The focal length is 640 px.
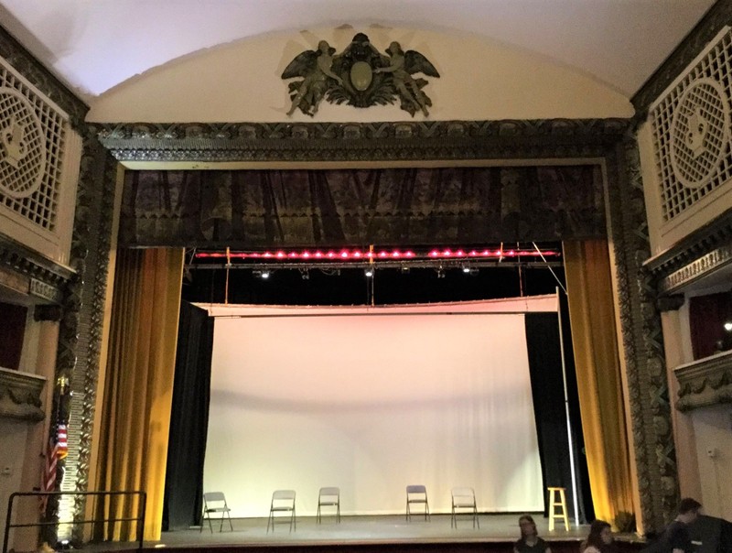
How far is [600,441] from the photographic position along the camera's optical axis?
628 cm

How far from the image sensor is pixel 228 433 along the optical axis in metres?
9.08

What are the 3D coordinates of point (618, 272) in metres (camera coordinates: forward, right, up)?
(5.98, 2.35, 0.04)

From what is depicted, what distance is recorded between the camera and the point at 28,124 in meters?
5.38

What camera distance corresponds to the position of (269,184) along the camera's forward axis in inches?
251

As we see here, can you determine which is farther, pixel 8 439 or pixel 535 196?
pixel 535 196

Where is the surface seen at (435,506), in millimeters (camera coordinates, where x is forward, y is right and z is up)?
(8992, 969, -3229)

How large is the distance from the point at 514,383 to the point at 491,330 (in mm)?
811

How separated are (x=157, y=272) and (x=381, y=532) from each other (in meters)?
3.70

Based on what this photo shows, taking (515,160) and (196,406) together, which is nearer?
(515,160)

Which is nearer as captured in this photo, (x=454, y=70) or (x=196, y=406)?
(x=454, y=70)

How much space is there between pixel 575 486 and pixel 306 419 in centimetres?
377

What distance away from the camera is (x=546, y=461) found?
868 centimetres

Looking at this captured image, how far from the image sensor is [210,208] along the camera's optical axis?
6.29 meters

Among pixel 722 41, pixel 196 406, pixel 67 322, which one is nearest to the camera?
pixel 722 41

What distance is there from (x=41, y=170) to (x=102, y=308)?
1332mm

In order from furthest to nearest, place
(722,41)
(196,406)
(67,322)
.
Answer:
(196,406) → (67,322) → (722,41)

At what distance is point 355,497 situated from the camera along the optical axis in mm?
8992

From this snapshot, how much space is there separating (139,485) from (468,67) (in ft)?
17.0

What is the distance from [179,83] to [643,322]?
487 centimetres

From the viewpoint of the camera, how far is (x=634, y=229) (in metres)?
5.90

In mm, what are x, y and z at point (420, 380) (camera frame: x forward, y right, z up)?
(9344, 794, -1514)

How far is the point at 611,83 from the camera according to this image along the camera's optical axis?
6.11 metres
